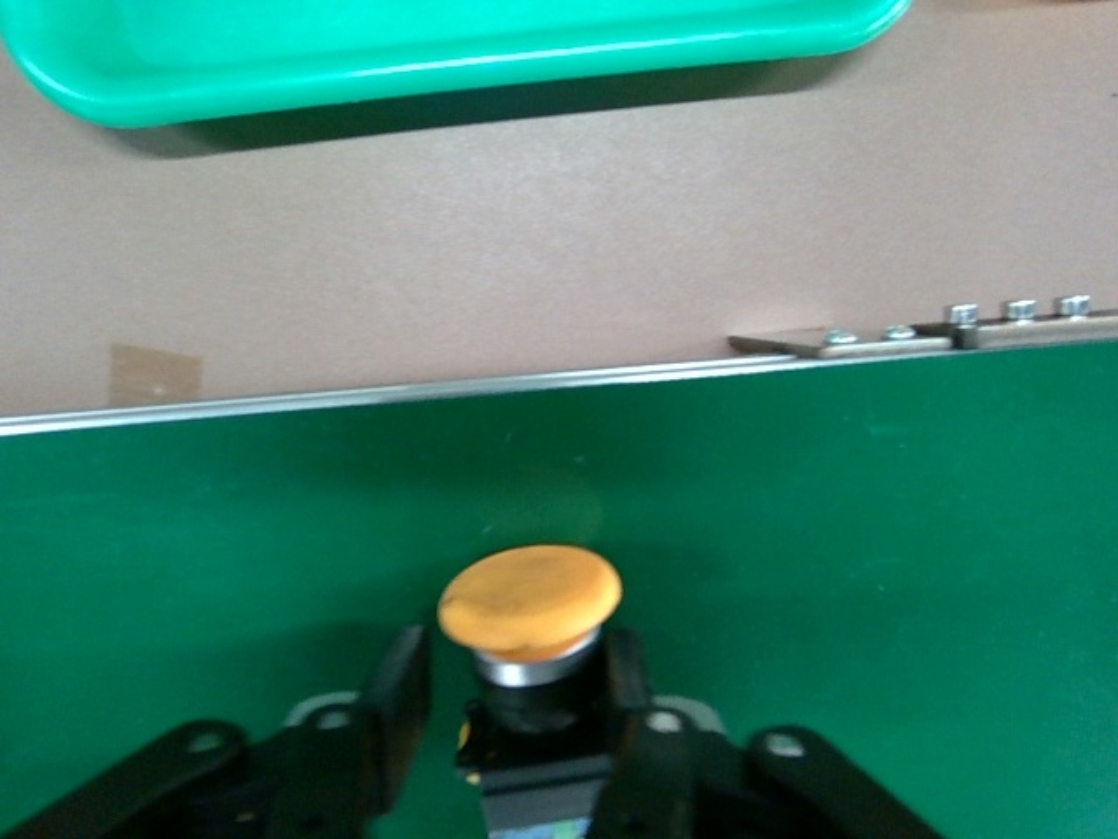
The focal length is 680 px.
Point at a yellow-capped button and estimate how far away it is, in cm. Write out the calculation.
Pixel: (521, 603)
Edges: (441, 603), (617, 603)
Apparent span = 617 − 441 = 176 px
Real span ≈ 3.7 cm
Depth = focal length × real span ÷ apparent span = 680 × 3.7 ÷ 176 = 14.3 cm
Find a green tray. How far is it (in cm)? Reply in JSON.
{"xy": [123, 62], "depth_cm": 19.5}
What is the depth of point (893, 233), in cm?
22.0
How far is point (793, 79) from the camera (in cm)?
21.1
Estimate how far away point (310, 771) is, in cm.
10.0
